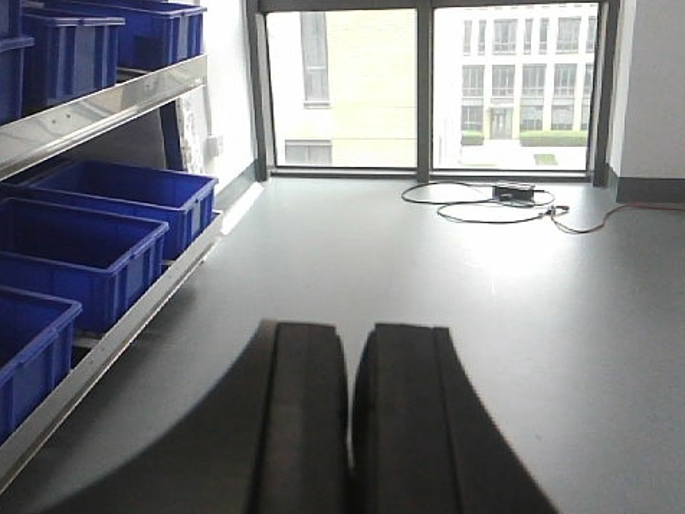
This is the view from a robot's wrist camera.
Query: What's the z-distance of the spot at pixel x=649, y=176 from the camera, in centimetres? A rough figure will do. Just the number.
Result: 293
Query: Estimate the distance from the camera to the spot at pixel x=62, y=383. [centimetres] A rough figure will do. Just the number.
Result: 136
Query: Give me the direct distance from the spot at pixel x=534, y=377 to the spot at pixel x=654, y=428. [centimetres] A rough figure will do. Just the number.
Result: 29
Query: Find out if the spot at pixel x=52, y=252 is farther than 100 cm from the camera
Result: Yes
